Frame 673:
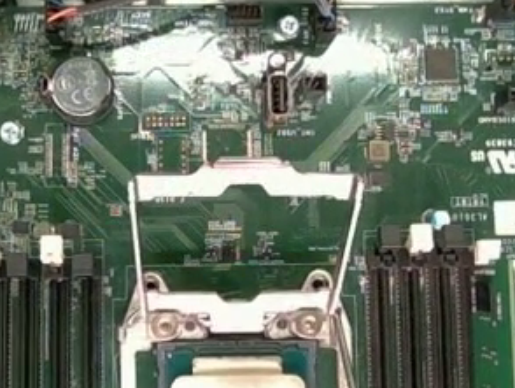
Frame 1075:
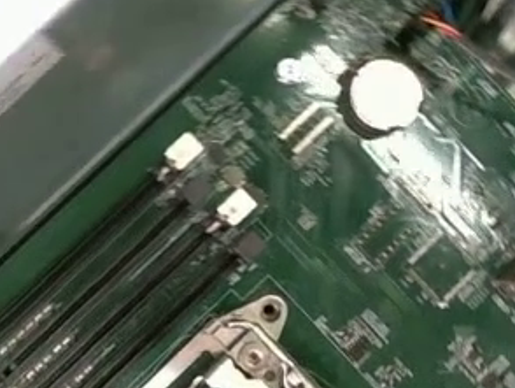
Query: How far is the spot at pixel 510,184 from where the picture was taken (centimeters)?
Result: about 21.2 cm
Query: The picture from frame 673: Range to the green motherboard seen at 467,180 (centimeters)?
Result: about 24.0 cm
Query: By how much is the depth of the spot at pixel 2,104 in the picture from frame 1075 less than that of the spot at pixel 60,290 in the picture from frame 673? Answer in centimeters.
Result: 11.9 cm
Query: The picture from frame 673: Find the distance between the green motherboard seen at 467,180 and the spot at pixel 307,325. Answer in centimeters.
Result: about 7.3 cm
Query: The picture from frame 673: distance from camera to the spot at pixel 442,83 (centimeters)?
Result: about 24.3 cm
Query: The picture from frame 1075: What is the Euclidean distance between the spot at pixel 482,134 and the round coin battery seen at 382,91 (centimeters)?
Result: about 3.4 cm
